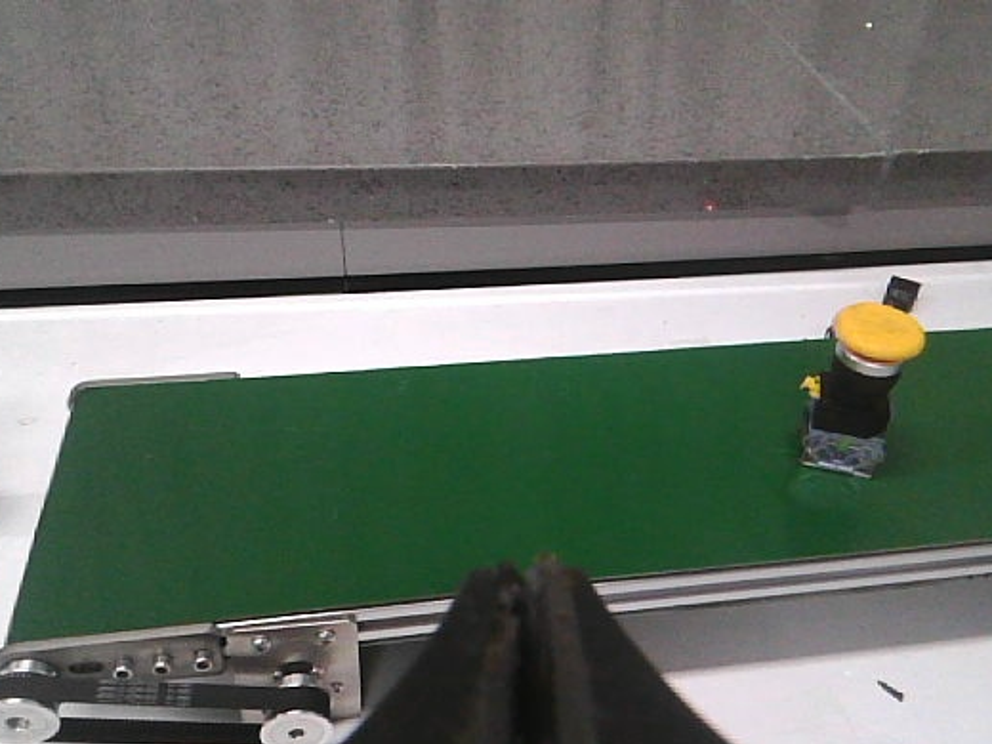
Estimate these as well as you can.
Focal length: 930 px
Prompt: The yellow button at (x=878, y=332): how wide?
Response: 3.6 centimetres

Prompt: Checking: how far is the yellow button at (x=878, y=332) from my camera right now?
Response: 40.3 centimetres

